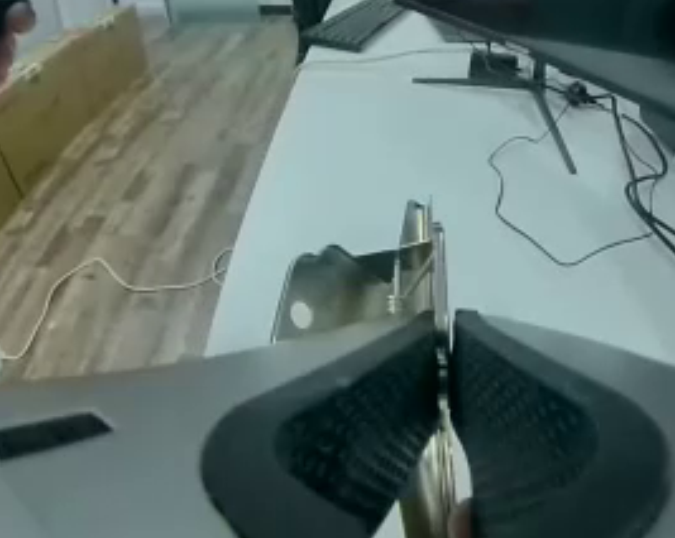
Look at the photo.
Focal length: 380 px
How far back from the spot at pixel <471, 299> is the spot at pixel <180, 26> along the optical axis (cm)?
274 cm.
Which sits further from the lens, the spot at pixel <327, 51> or the spot at pixel <276, 170>?
The spot at pixel <327, 51>.
How far into the scene is the spot at pixel <198, 203>, counting from the camera (cm)?
160 cm.
So how far away from us is the spot at pixel <403, 203> in this picture (cm)?
41 cm.
How far from the camera would you say the spot at pixel <276, 205> is (cm)?
43 cm.
How far is the spot at pixel <276, 170> to the spot at pixel <403, 203> (cm)?
16 cm.
